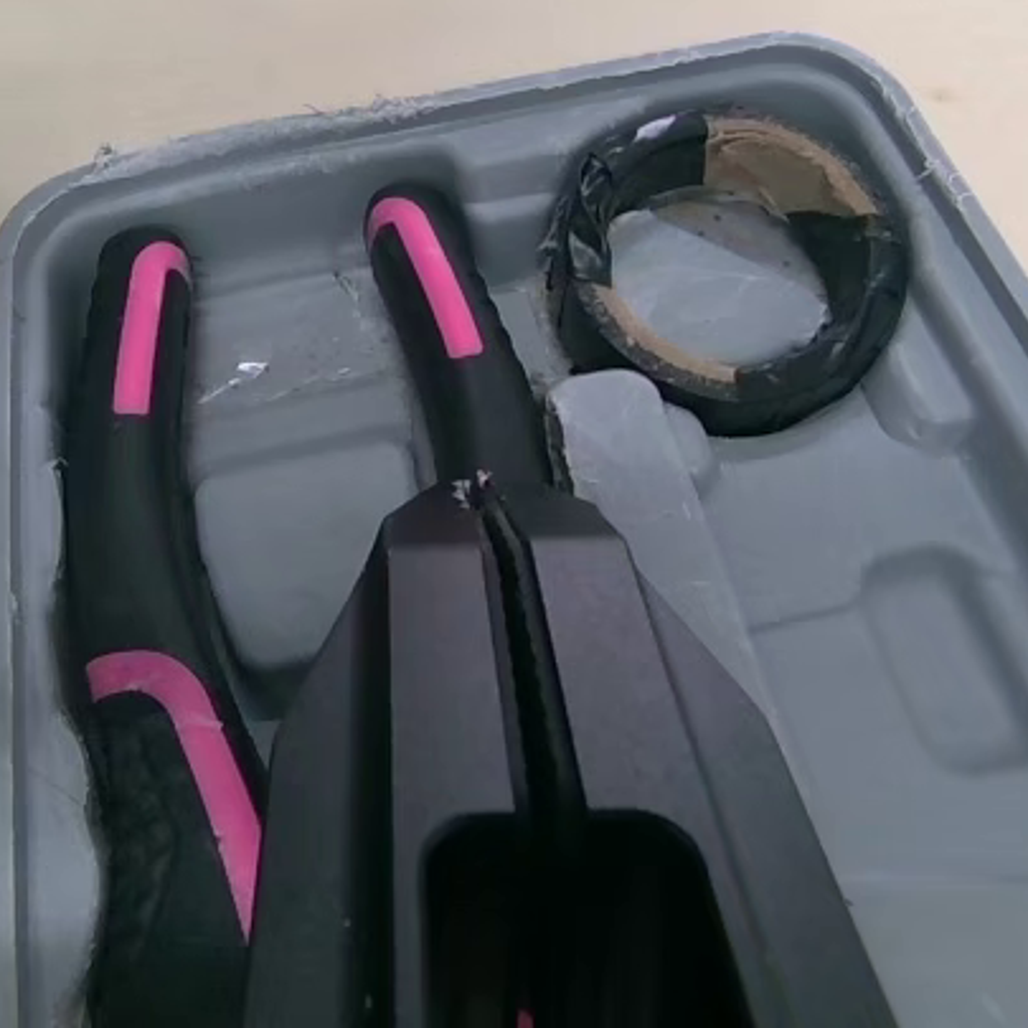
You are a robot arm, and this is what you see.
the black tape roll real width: 4.4 centimeters
